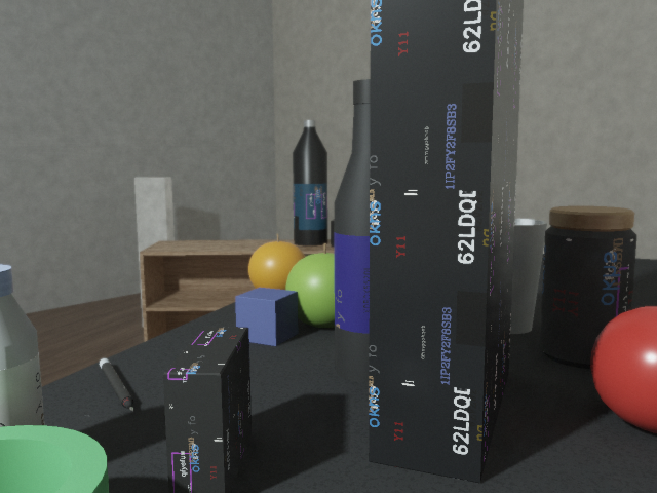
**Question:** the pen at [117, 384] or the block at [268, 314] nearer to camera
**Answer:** the pen

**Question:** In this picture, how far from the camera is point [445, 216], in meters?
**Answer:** 0.317 metres

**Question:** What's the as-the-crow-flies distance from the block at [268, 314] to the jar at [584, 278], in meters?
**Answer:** 0.271 metres

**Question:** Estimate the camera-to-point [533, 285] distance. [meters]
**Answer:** 0.597 metres

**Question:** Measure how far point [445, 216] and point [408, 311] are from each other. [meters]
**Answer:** 0.056 metres

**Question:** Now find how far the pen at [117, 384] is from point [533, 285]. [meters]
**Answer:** 0.391 metres

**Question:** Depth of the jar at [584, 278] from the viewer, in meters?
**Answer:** 0.492 metres

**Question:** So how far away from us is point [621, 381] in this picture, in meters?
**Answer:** 0.375 metres

